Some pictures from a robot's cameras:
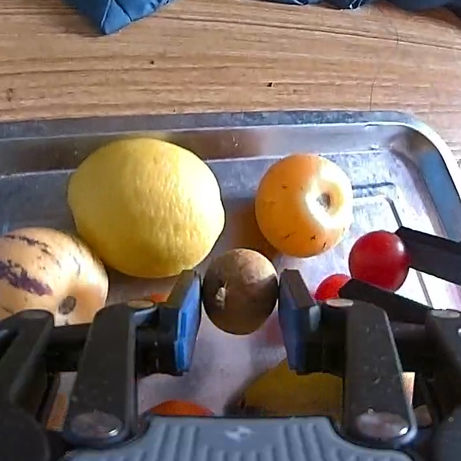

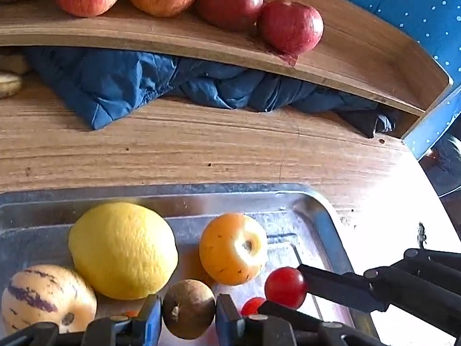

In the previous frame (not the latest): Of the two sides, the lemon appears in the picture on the left.
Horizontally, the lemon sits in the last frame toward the left.
